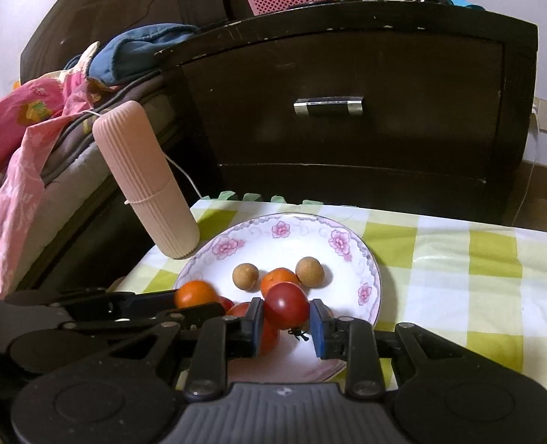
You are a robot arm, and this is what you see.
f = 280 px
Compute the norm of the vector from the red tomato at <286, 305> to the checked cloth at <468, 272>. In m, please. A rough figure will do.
around 0.18 m

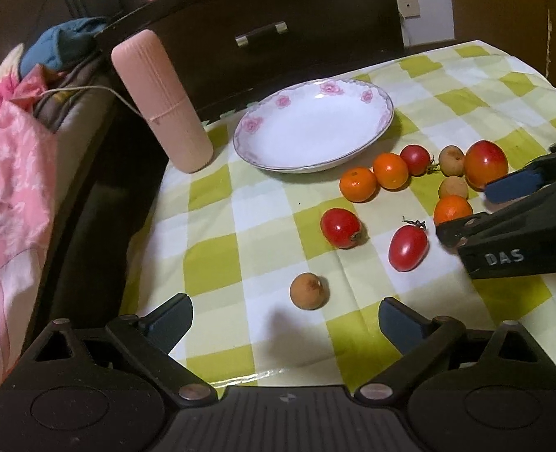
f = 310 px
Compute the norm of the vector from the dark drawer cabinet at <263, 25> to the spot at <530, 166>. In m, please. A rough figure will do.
around 0.47 m

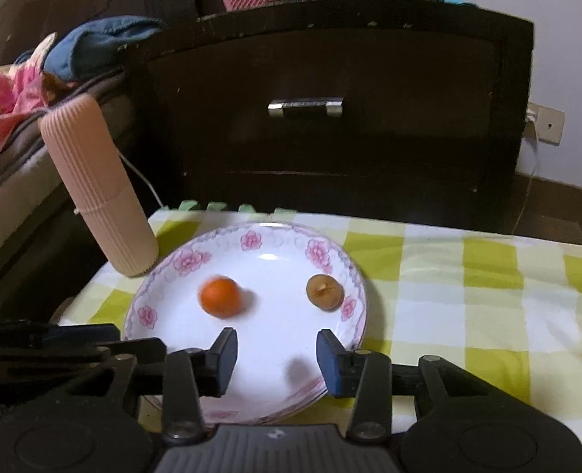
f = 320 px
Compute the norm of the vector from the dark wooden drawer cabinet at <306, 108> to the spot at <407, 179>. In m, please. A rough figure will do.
around 0.15 m

